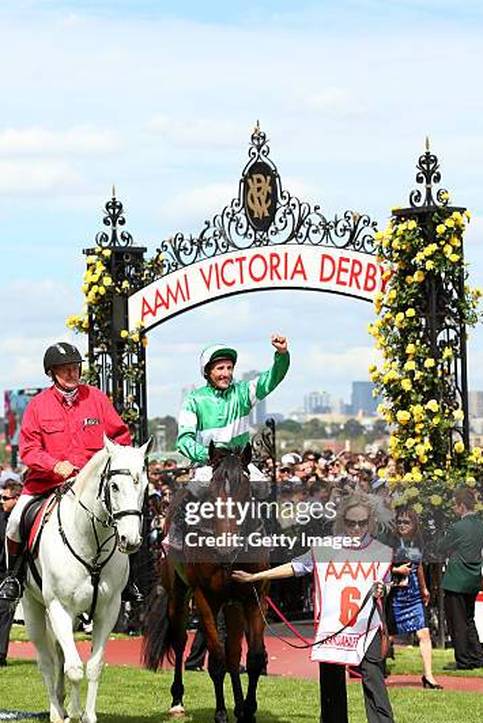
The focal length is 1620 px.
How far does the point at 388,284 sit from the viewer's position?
61.8 feet

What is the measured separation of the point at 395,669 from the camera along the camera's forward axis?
16.0 meters

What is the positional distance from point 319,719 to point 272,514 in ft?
6.91

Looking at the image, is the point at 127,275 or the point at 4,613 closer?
the point at 4,613

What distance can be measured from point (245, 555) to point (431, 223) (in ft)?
27.8

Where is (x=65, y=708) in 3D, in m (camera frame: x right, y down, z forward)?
(-1.31, 2.60, 12.05)

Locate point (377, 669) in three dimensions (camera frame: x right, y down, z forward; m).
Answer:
(0.85, 1.93, 10.14)

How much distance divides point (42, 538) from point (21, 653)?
7.59 metres

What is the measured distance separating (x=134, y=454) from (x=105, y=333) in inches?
419

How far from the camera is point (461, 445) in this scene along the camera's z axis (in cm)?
1822

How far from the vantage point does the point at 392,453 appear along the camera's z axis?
60.9 feet

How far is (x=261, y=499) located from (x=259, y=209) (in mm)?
9114

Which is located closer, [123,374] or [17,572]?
[17,572]

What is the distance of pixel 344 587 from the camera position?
1028cm

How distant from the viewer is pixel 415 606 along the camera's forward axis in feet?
47.4

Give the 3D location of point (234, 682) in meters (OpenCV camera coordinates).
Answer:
(-0.05, 2.19, 11.01)

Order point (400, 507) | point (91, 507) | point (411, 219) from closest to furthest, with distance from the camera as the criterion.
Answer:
1. point (91, 507)
2. point (400, 507)
3. point (411, 219)

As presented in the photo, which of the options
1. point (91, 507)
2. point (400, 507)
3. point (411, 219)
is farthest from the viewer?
point (411, 219)

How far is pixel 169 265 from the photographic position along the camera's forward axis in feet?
67.0

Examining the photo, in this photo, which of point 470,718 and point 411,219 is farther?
point 411,219

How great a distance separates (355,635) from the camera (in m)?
10.1

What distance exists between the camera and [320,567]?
1041 cm

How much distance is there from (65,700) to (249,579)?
10.2 ft
